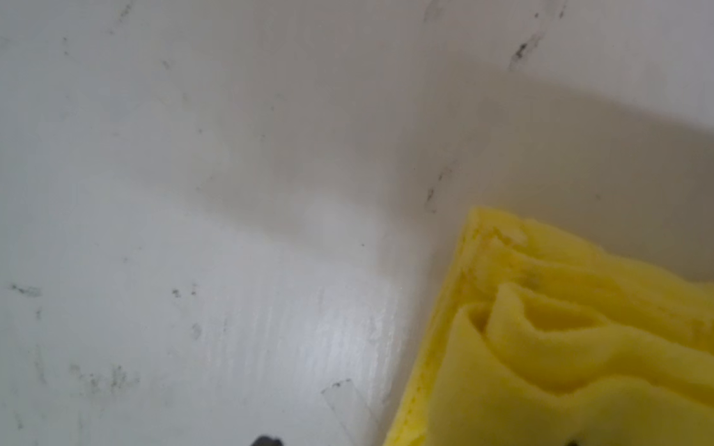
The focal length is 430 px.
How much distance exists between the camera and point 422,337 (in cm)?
13.2

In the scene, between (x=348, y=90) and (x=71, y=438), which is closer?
(x=348, y=90)

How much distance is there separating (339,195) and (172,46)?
6.2cm

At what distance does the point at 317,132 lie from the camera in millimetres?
125

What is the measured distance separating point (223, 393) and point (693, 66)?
17.0 cm

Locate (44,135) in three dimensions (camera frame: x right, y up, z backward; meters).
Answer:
(-0.096, 0.026, -0.150)

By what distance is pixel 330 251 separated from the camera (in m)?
0.134

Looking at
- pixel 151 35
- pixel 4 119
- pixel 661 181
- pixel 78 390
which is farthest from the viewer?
pixel 78 390

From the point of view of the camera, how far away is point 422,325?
132 mm

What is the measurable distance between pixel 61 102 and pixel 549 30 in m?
0.144

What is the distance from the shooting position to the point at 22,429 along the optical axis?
0.191 meters

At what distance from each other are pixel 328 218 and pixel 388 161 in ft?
0.081

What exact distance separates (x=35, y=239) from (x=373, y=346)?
12.0 cm

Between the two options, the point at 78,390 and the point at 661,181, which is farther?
the point at 78,390

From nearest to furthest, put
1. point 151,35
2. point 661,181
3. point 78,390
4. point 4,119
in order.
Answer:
point 661,181
point 151,35
point 4,119
point 78,390

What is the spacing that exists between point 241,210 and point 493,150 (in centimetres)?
7.8

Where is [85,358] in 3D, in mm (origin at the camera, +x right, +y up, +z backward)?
(-96, -46, -171)

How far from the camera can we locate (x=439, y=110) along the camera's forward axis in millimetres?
114

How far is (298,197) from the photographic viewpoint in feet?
0.433

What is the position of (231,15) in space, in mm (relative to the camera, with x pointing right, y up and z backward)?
(-33, 54, -123)

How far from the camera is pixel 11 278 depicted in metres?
0.170

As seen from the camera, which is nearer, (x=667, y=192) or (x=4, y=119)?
(x=667, y=192)

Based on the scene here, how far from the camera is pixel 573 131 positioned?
0.345ft
